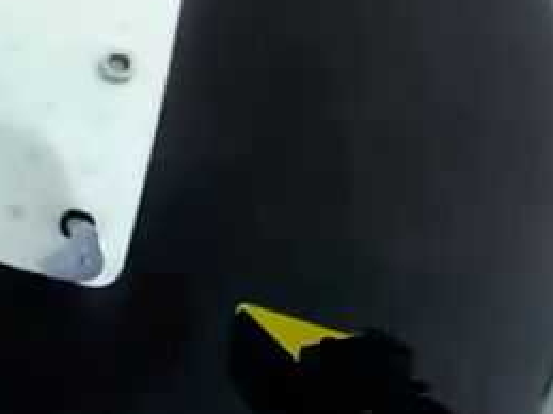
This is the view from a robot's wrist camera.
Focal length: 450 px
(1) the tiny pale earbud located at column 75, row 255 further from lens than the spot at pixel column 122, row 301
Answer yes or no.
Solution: No.
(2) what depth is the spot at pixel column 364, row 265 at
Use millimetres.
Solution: Maybe 207 millimetres.
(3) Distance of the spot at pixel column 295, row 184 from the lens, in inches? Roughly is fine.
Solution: 8 inches.
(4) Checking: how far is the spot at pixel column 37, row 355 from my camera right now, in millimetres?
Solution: It's about 141 millimetres away.
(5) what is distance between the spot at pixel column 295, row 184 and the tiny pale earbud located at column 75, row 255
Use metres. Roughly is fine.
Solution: Best guess: 0.10 metres.
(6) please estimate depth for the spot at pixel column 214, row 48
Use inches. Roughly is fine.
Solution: That's 7 inches.
